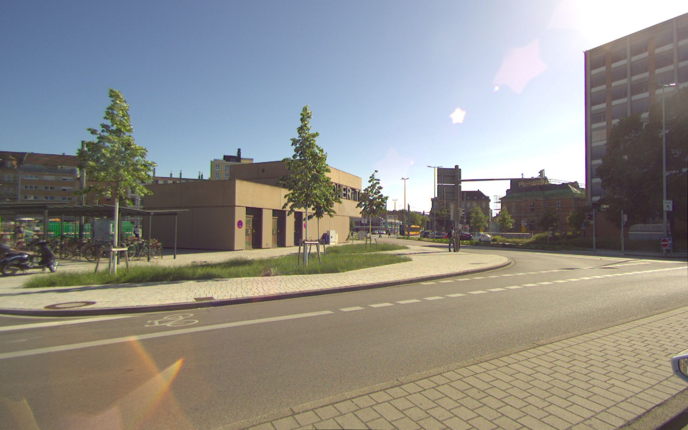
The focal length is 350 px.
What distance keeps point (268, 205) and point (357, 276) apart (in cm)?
1764

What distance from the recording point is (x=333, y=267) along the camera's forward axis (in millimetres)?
12355

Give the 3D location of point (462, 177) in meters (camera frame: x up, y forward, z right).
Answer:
(2.88, 26.31, 8.60)

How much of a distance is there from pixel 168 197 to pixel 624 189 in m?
52.6

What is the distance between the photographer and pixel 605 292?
777 cm

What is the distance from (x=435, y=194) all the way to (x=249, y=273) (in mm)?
18311

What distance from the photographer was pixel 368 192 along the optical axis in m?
27.1

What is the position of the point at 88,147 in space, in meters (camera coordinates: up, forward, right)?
(2.18, 11.33, -8.29)

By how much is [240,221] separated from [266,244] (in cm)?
345

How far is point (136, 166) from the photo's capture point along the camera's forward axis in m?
11.3

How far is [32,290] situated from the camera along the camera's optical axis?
8.46 meters

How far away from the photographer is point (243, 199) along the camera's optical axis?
945 inches

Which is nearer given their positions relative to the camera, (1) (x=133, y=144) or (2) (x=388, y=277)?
(2) (x=388, y=277)

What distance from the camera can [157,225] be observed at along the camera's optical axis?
1030 inches

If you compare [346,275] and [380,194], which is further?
[380,194]

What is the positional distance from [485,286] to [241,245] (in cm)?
1834

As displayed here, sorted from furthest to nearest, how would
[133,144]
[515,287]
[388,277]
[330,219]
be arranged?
[330,219] → [133,144] → [388,277] → [515,287]

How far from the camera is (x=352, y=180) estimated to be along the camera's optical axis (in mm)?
41111

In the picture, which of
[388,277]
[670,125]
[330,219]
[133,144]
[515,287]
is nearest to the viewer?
[515,287]

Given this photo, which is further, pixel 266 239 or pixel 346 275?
pixel 266 239

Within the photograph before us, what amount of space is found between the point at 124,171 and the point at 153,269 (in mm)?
3025

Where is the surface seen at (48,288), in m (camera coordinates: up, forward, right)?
(-1.67, 8.60, -7.28)

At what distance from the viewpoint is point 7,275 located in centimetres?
1155
